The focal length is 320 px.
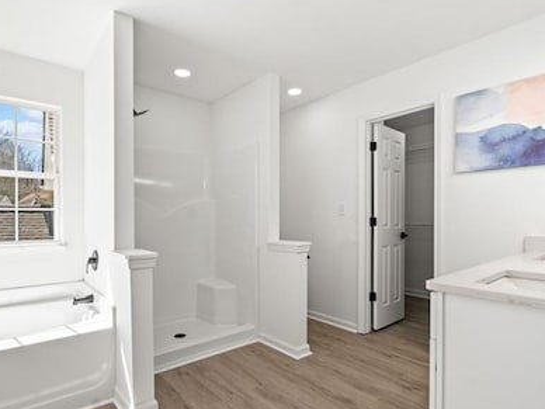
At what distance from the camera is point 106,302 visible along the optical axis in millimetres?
2125

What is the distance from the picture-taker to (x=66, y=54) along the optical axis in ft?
8.47

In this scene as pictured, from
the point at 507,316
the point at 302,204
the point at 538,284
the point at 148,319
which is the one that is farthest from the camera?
the point at 302,204

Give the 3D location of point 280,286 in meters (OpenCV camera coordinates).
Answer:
(0.05, 0.72, 2.79)

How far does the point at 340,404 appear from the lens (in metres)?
1.96

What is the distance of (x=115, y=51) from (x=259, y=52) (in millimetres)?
1078

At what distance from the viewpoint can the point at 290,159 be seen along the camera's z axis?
3974mm

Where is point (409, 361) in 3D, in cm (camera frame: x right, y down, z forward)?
(106, 124, 254)

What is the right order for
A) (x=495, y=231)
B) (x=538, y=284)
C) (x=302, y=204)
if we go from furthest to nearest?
(x=302, y=204), (x=495, y=231), (x=538, y=284)

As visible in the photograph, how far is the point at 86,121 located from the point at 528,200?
11.4 ft

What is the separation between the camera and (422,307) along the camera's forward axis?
412 cm

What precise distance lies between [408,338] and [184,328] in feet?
6.94

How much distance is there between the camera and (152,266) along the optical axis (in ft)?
6.17

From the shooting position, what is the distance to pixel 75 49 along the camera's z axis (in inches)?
99.3

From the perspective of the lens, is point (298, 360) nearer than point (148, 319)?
No

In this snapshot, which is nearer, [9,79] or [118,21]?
[118,21]

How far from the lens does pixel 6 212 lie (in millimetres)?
2552

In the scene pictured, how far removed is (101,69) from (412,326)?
142 inches

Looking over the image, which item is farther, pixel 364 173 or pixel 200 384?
pixel 364 173

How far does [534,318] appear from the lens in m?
1.04

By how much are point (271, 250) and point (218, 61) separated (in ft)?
5.48

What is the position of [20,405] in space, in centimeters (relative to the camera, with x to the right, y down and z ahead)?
(-137, 109, 163)

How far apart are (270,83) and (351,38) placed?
80 centimetres
